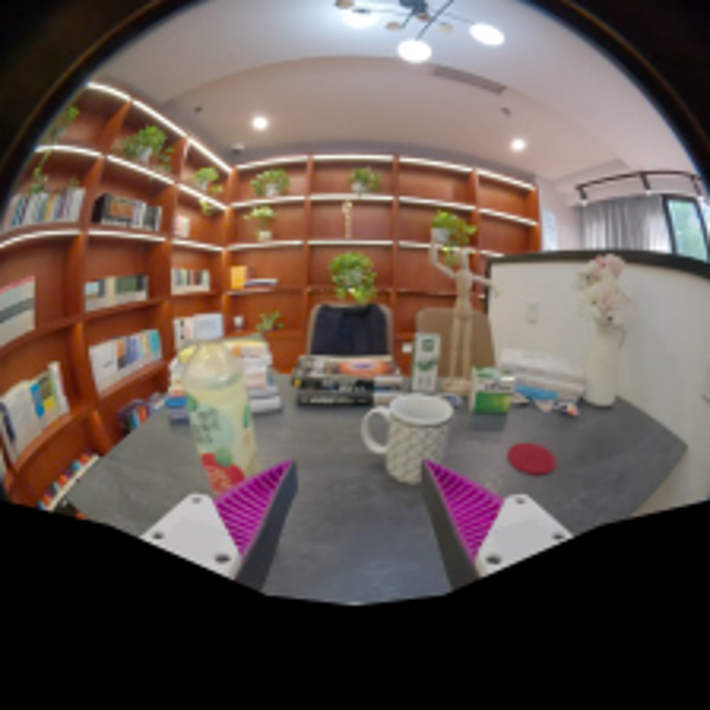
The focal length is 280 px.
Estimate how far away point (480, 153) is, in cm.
194.9
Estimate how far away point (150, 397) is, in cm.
164.5
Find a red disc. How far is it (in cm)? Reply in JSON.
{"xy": [537, 461], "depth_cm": 33.2}
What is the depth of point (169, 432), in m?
0.395
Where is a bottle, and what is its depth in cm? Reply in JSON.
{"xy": [213, 381], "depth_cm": 23.2}
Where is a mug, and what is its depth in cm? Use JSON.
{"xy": [416, 423], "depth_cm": 29.7}
